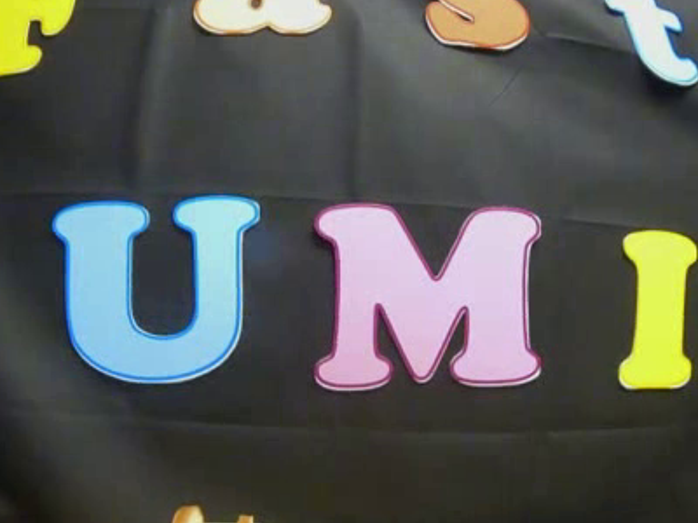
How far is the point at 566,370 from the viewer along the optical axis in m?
0.84

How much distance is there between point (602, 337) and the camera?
862mm

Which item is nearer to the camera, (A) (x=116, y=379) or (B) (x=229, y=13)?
(A) (x=116, y=379)

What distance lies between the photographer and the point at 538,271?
2.829 feet

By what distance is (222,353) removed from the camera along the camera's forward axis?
775mm

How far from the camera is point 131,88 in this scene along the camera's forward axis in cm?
82.3

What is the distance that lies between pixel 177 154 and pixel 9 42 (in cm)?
42.9

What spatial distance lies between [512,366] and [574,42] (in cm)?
70.2

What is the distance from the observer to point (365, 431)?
30.73 inches

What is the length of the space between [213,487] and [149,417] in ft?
0.49

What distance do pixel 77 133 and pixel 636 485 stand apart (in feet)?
3.74

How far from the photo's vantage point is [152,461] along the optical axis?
73.6cm

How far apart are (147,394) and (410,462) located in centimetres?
39.8

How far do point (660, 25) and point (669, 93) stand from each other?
0.21 metres

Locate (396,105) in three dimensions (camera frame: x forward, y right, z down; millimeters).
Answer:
(875, 77, -285)

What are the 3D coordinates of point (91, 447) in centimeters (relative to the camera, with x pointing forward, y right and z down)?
(72.8, -37.4, 30.2)

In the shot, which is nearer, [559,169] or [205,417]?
[205,417]

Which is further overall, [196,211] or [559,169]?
[559,169]

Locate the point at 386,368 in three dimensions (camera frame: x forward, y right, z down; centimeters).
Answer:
(79.9, 5.4, 17.4)

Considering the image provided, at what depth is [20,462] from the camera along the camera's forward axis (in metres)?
0.70

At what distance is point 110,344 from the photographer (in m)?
0.76
